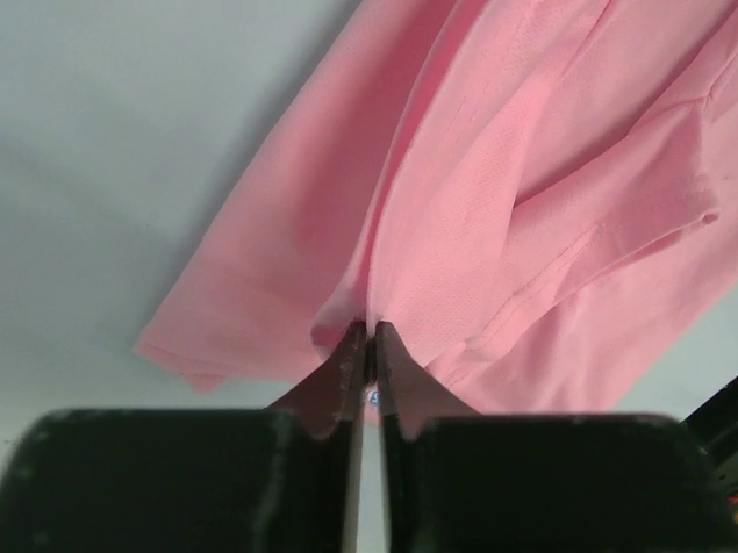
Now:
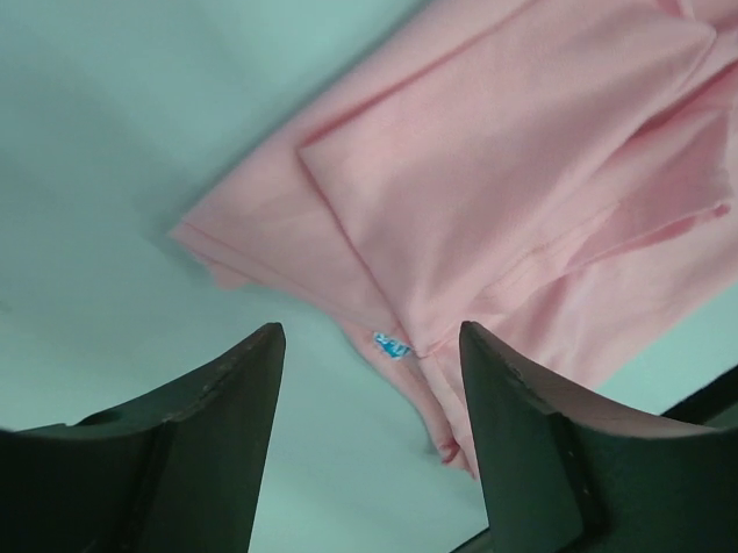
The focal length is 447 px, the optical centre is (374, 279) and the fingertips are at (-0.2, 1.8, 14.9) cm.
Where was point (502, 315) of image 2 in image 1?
[493, 361]
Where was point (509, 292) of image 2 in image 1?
[496, 338]
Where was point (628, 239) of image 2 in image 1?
[614, 261]
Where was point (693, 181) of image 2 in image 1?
[672, 191]
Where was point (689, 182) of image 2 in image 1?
[669, 193]
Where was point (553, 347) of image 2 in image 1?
[559, 375]
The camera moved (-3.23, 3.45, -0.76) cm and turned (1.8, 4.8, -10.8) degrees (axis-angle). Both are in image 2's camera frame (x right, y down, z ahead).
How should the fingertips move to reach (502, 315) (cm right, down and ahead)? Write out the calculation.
In image 1: (493, 361)
Lens distortion: small
Without the rotation = (493, 361) rotated by (-1.8, -4.8, 10.8) degrees = (436, 391)
Disparity in y = 391 - 315 = 76 px
Pixels from centre = 391 - 279 = 112 px
Depth = (focal length × move down - pixels from centre × move ahead) / disparity = (447 × 3.45 - 112 × (-0.76)) / 76 = (1542.15 - (-85.12)) / 76 = 1627.27 / 76 = 21.4 cm
Right of the camera = (x - centre x) × depth / focal length = (502 - 374) × 21.4 / 447 = 6.1 cm
Down from the camera = (y - centre y) × depth / focal length = (315 - 279) × 21.4 / 447 = 1.7 cm
Offset = (right, down, depth) - fingertips = (6.1, 1.7, 21.4) - (-0.2, 1.8, 14.9) = (6.3, -0.1, 6.5) cm
Between the fingers? no
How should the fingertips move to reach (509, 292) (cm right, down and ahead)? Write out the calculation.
In image 1: (496, 338)
Lens distortion: small
Without the rotation = (496, 338) rotated by (-1.8, -4.8, 10.8) degrees = (443, 369)
Disparity in y = 369 - 292 = 77 px
Pixels from centre = 369 - 279 = 90 px
Depth = (focal length × move down - pixels from centre × move ahead) / disparity = (447 × 3.45 - 90 × (-0.76)) / 77 = (1542.15 - (-68.4)) / 77 = 1610.55 / 77 = 20.9 cm
Right of the camera = (x - centre x) × depth / focal length = (509 - 374) × 20.9 / 447 = 6.3 cm
Down from the camera = (y - centre y) × depth / focal length = (292 - 279) × 20.9 / 447 = 0.6 cm
Offset = (right, down, depth) - fingertips = (6.3, 0.6, 20.9) - (-0.2, 1.8, 14.9) = (6.5, -1.2, 6.0) cm
Between the fingers? no
